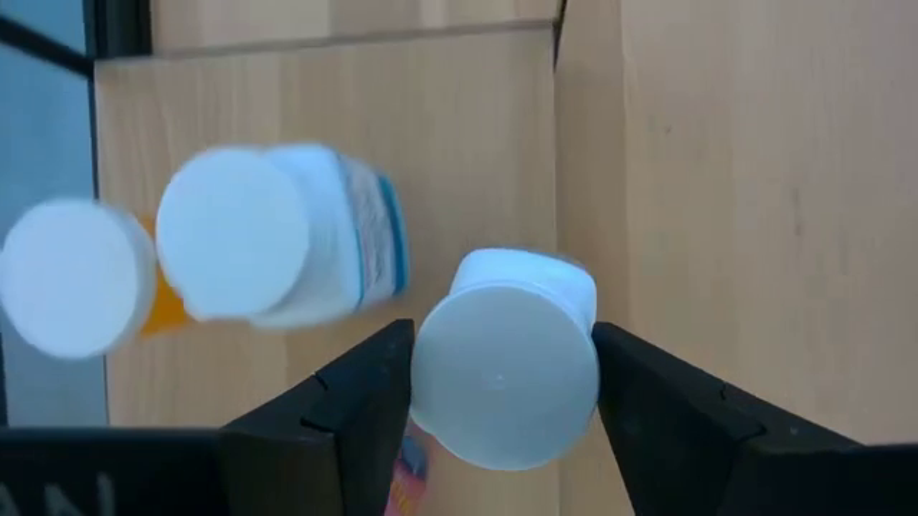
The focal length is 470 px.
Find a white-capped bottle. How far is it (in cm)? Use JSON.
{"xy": [505, 370], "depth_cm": 9.6}
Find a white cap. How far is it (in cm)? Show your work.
Pixel: (79, 280)
Edges: (79, 198), (79, 359)
Span in pixels = 359 - 198 = 161 px
Physical span ≈ 4.6 cm
Depth = focal length · physical span / span in pixels = 470 · 4.6 / 161 = 13.4 cm
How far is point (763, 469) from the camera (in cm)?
5.4
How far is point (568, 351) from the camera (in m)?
0.094
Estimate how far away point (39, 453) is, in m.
0.035
